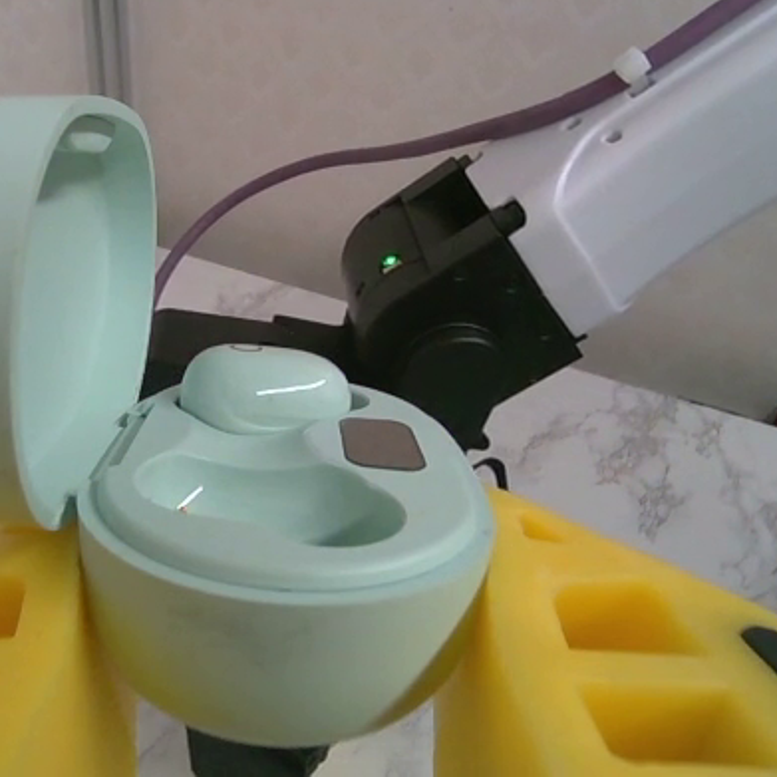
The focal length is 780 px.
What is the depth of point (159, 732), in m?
0.398
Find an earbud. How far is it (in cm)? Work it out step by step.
Position in the image: (239, 388)
Opposite edges: (181, 389), (348, 389)
Size in pixels = 348 - 181 = 167 px
Real size ~ 2.1 cm
Depth = focal length * real size / size in pixels = 780 * 2.1 / 167 = 9.8 cm
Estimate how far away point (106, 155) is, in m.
0.099
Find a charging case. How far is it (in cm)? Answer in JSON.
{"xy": [285, 579], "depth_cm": 6.5}
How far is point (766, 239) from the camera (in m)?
0.642
